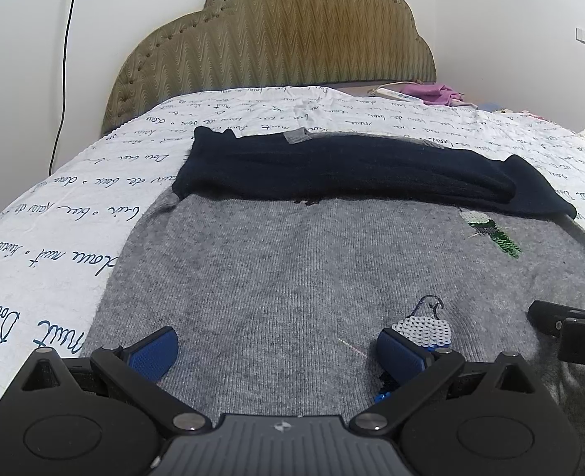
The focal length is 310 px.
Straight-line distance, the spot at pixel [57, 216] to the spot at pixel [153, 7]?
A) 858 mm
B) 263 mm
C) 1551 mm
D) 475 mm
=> A)
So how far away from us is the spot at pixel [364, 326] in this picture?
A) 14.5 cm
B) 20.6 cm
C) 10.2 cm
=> A)
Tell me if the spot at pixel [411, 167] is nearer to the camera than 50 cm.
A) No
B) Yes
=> B)
